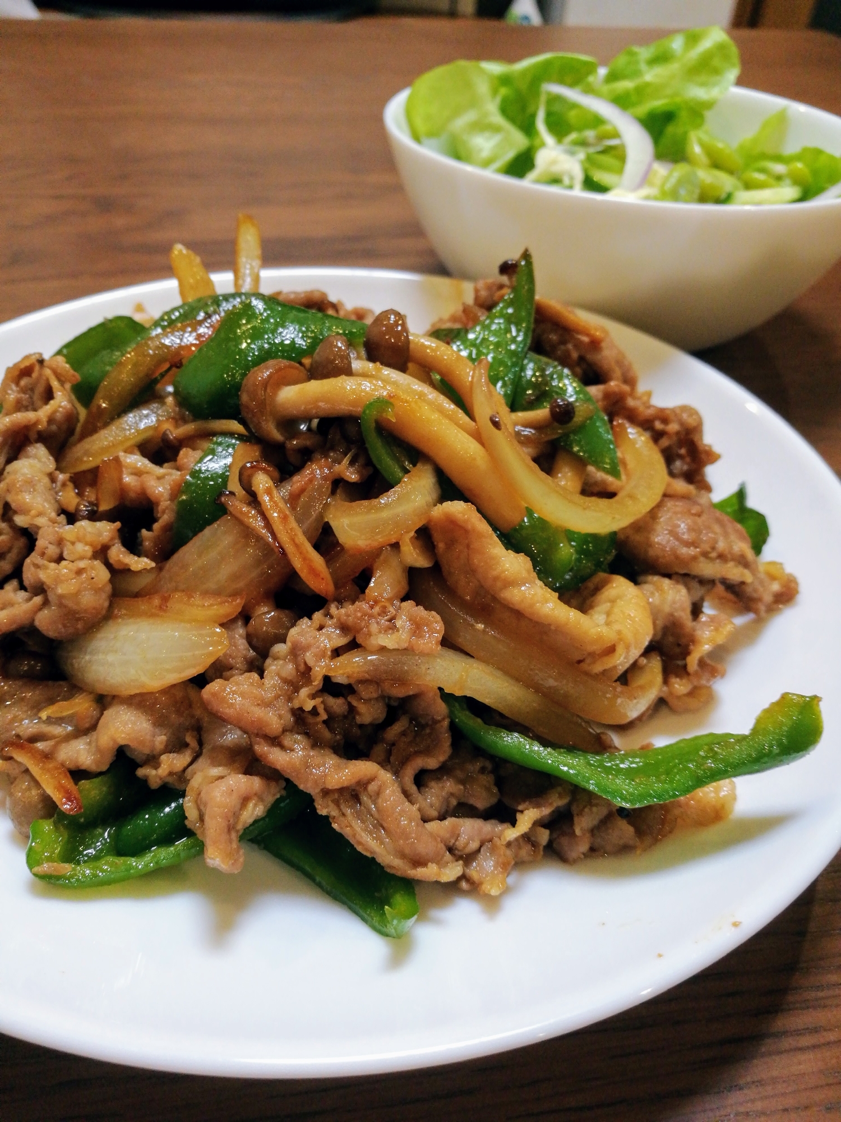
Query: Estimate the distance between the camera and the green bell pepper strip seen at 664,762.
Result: 193 millimetres
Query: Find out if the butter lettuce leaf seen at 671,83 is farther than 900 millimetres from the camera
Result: no
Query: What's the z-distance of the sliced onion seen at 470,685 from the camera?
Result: 196 millimetres
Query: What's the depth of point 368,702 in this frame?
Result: 195 millimetres
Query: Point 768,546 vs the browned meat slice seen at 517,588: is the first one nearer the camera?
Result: no
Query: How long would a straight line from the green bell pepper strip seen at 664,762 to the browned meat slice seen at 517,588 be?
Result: 42 millimetres
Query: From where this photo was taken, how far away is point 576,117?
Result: 398 millimetres
